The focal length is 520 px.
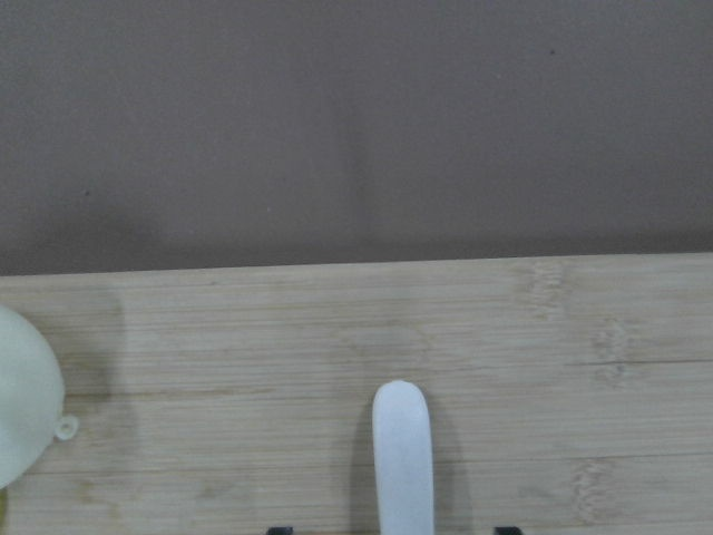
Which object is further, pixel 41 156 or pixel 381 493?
pixel 41 156

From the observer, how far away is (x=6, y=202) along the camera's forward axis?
177 mm

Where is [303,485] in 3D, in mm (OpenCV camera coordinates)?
(-17, 69, 167)

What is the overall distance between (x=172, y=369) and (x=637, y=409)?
0.15 metres

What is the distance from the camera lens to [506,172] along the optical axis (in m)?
0.18

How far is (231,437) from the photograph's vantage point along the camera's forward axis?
166 mm

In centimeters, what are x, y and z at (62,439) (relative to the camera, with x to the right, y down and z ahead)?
(-9.5, 5.4, 16.6)

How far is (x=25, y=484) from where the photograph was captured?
0.546 ft

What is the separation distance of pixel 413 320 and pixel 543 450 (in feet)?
0.20

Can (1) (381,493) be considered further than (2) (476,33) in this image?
No

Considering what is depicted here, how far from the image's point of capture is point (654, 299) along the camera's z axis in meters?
0.17

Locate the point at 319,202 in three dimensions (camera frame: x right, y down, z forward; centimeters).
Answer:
(-1.3, -2.4, 17.9)

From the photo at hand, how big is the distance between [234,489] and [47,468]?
6.1 centimetres

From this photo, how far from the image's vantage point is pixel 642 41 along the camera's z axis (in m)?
0.18

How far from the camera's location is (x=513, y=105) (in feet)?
0.58

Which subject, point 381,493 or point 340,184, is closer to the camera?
point 381,493

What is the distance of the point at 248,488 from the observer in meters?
0.17

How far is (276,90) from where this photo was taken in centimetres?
17.7

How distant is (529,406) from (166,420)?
11.7 centimetres

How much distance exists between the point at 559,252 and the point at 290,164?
3.86 inches

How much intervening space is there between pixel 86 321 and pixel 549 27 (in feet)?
0.60
